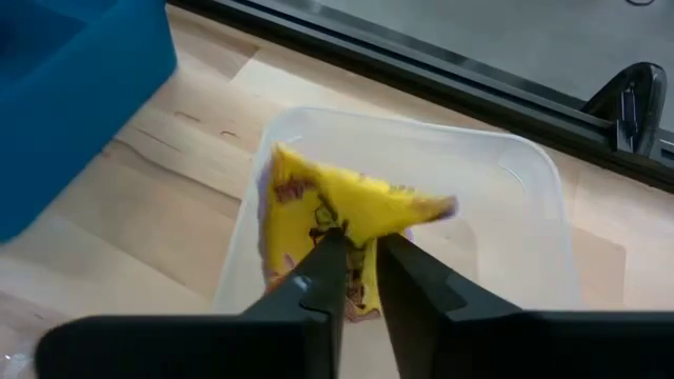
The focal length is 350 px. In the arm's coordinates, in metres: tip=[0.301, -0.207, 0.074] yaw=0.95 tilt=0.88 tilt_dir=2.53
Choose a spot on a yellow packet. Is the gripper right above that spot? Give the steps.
Yellow packet: at (325, 200)
Going straight down, the gripper lands at: (369, 245)
Offset right in the image: about -0.013 m
Offset up in the image: about 0.010 m
Image right, in the arm's axes = (cos(yaw), sin(yaw)) = (cos(0.95), sin(0.95)) = (0.582, 0.813)
Image up, in the arm's axes = (-sin(yaw), cos(yaw)) = (-0.813, 0.582)
Move = offset right * image right + offset up * image up = -0.013 * (0.582, 0.813) + 0.010 * (-0.813, 0.582) = (-0.016, -0.005) m
Goal = tip + move = (0.301, -0.207) + (-0.016, -0.005) = (0.285, -0.212) m
Length of the move = sqrt((-0.016)^2 + (-0.005)^2) = 0.017 m
Lined up (within 0.02 m)? 0.017 < 0.02, so yes
